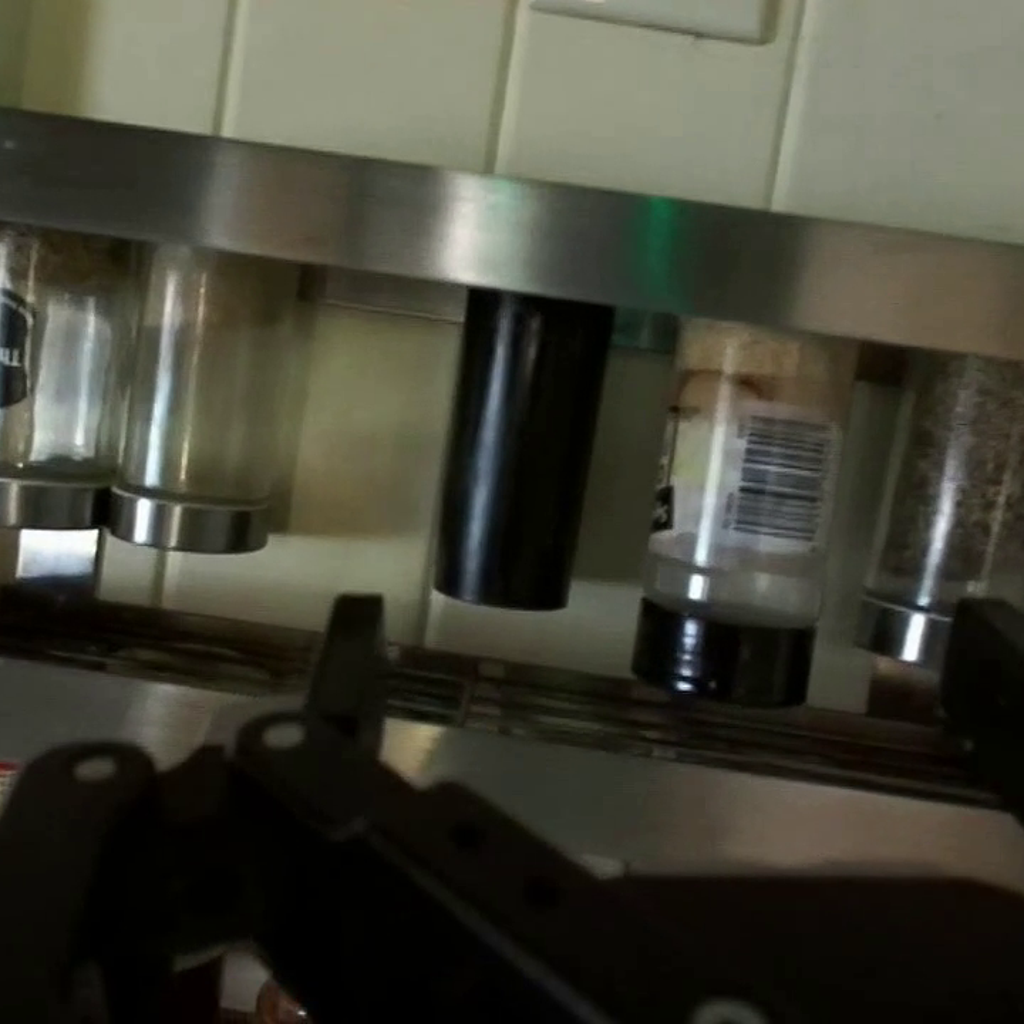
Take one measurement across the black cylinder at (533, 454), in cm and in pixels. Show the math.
Real size: about 3.9 cm
Endpoints: (446, 442), (590, 463)
Size in pixels = sqrt((590 - 446)^2 + (463 - 442)^2) = 146 px
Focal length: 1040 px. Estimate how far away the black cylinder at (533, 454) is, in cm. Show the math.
Depth = focal length * real size / size in pixels = 1040 * 3.9 / 146 = 27.8 cm
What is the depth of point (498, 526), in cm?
27.4
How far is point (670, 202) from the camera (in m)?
0.23
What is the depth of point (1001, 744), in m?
0.14
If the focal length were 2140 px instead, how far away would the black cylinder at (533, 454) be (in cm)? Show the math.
Depth = focal length * real size / size in pixels = 2140 * 3.9 / 146 = 57.2 cm
